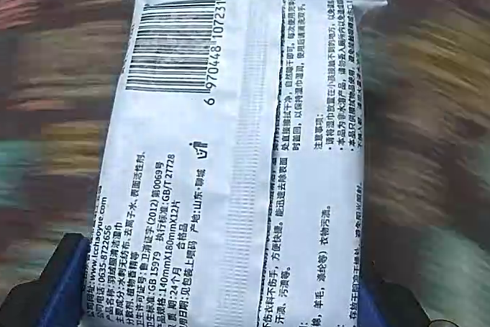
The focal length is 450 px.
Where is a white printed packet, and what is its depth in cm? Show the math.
Position in the image: (227, 214)
Edge pixels: (100, 177), (362, 188)
Size in the image = √((362 - 100)² + (188 - 177)²) = 262 px
Real size ≈ 6.9 cm
Distance = focal length · real size / size in the image = 450 · 6.9 / 262 = 11.9 cm
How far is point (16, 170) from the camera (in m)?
0.157
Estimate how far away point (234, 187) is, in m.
0.112
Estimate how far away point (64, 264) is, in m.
0.098
